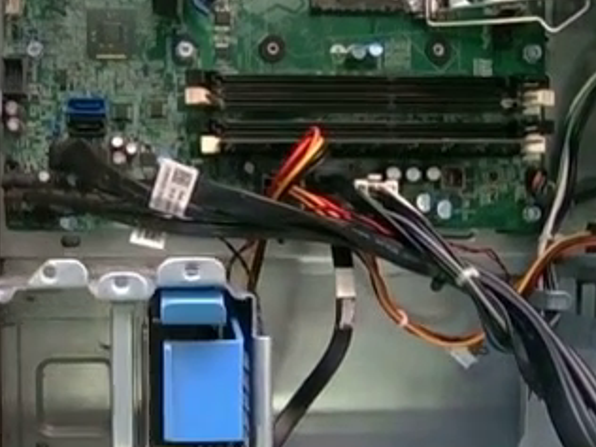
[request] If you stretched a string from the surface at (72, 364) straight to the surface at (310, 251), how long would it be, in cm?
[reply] Around 12.1cm
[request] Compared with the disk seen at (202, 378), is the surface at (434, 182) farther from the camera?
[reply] Yes
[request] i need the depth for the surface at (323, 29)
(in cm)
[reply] Around 34.3cm
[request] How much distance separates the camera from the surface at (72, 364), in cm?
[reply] Around 33.0cm
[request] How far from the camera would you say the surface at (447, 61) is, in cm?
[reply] Around 35.3cm
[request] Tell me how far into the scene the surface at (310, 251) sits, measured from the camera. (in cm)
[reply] Around 35.1cm
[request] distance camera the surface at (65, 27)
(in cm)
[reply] Around 32.2cm
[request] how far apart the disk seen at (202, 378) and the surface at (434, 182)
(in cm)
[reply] Around 18.7cm
